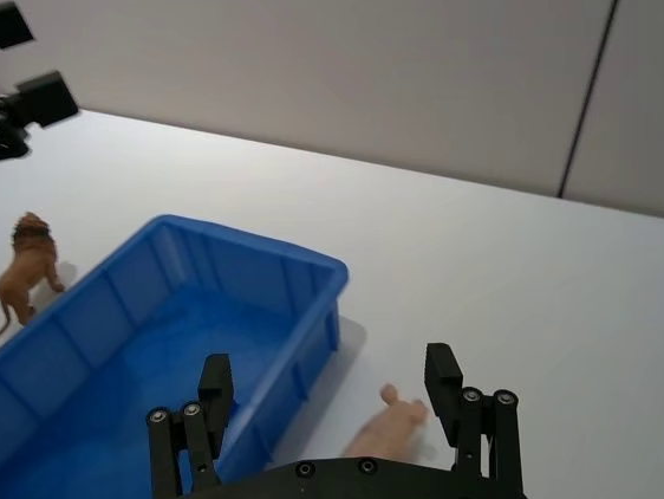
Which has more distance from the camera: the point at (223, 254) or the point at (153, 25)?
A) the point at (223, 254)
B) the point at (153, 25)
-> B
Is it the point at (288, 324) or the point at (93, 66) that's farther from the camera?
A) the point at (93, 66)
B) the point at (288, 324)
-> A
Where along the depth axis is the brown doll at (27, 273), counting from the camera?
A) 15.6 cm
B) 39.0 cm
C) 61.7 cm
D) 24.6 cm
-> B
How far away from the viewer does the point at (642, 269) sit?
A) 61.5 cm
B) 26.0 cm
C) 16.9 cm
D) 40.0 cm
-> D
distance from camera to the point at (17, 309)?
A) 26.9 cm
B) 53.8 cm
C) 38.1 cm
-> C
